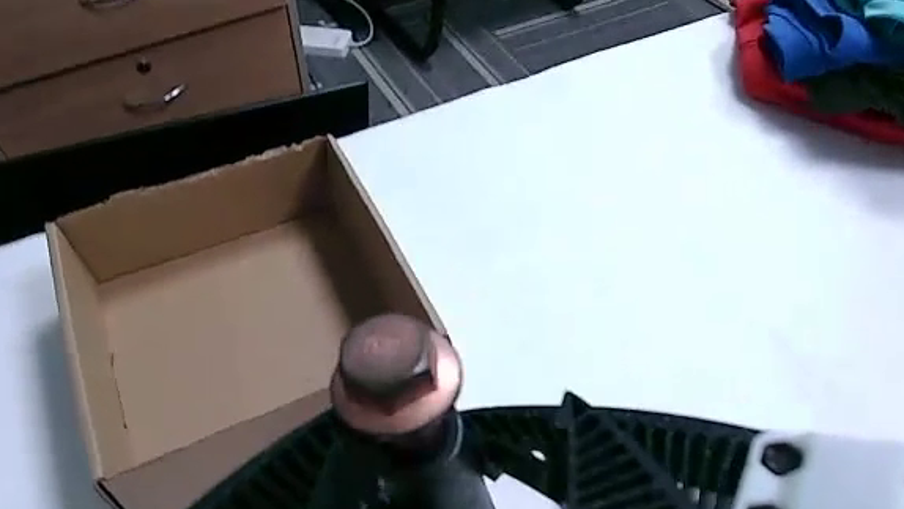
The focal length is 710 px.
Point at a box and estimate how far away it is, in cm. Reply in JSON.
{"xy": [210, 320], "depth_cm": 38.4}
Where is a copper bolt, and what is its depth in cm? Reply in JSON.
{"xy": [396, 364], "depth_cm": 11.1}
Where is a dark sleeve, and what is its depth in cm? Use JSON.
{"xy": [443, 505], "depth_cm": 13.6}
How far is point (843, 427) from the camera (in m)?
0.331
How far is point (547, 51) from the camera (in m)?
1.793
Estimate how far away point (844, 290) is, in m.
0.382
